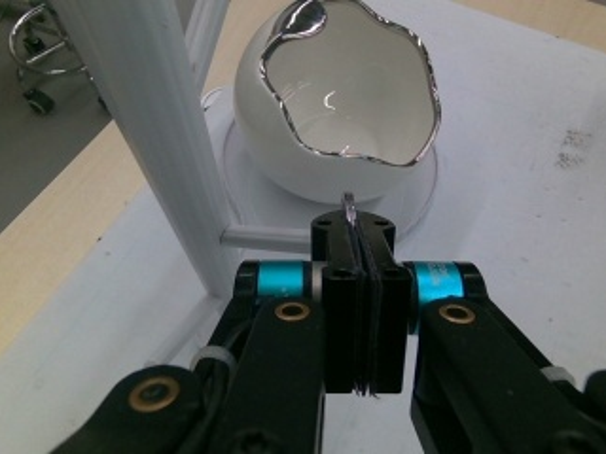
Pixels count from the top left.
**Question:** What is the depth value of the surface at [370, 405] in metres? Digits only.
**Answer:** 0.246

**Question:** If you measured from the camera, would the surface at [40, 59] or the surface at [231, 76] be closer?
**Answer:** surface at [231, 76]

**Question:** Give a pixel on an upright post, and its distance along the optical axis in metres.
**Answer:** [152, 122], 0.091 meters

